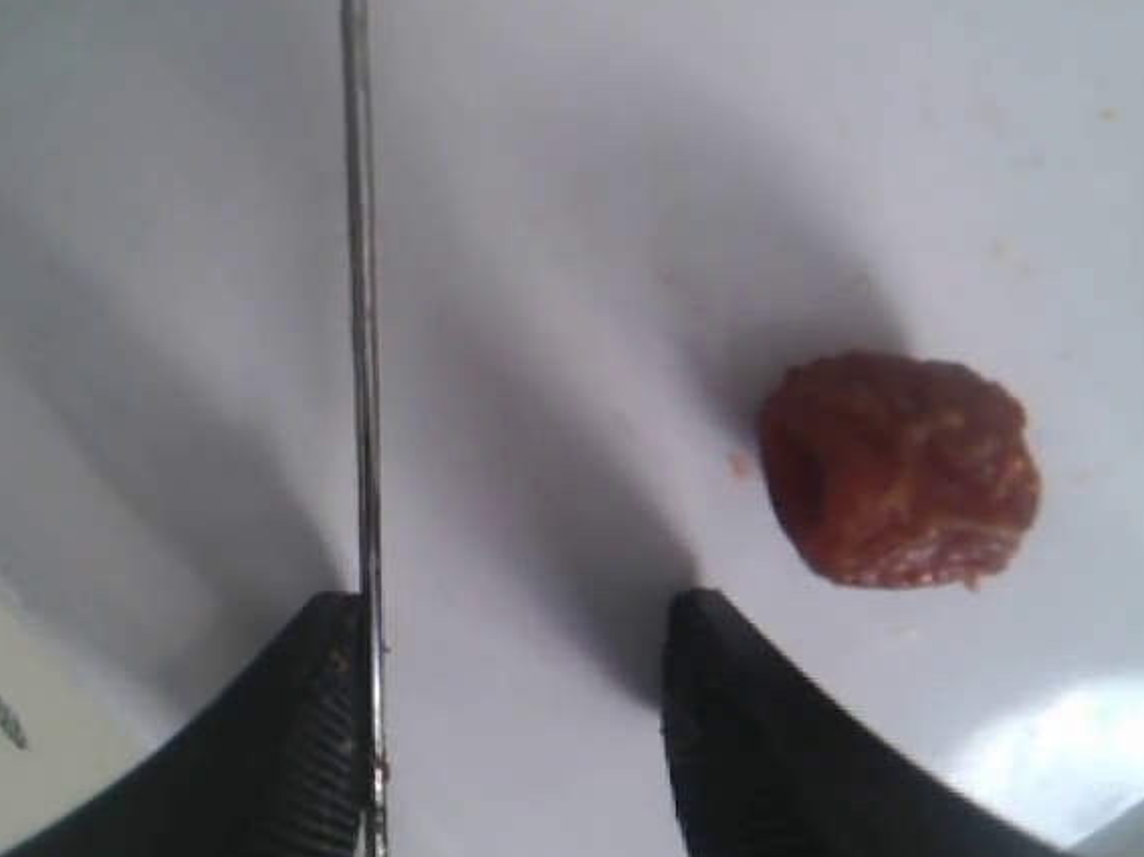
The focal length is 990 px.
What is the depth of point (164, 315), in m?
0.115
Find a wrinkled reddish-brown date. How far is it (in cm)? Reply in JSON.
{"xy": [904, 484], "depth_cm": 9.2}
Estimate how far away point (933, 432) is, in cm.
9.4
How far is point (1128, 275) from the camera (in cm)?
11.4
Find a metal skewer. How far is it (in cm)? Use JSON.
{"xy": [366, 357], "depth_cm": 11.6}
